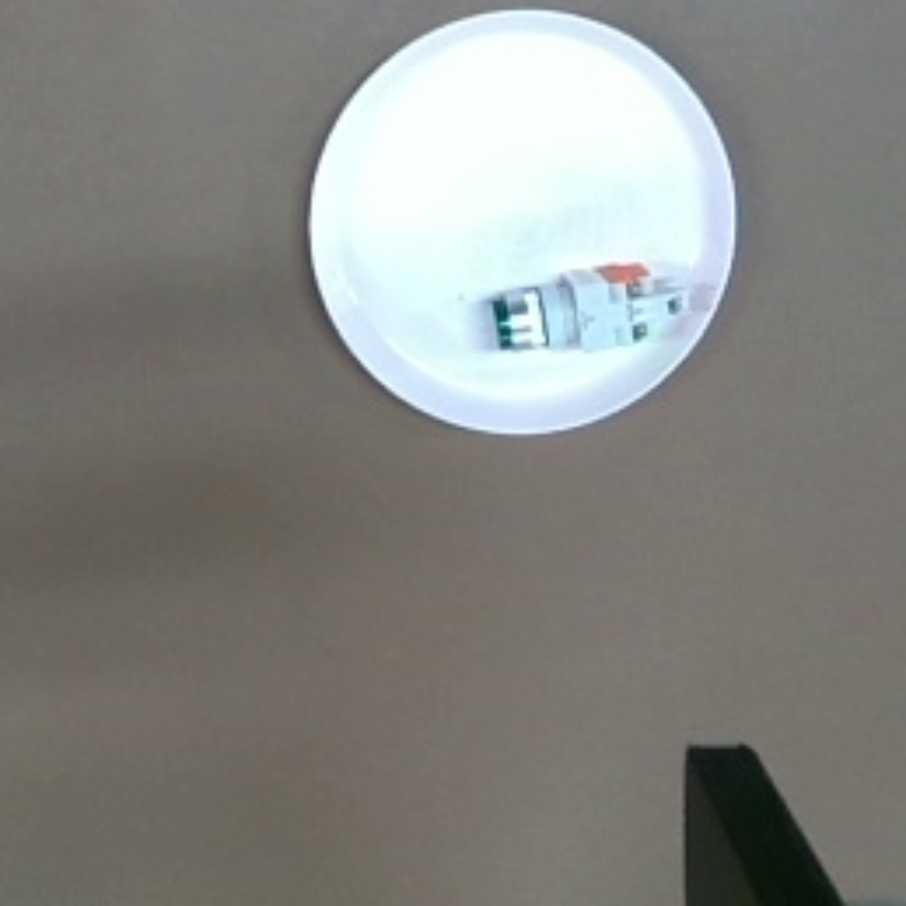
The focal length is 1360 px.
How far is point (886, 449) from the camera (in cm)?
62.1
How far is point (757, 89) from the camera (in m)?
0.596
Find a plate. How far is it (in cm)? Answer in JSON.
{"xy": [526, 148], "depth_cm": 59.6}
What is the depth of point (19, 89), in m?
0.594
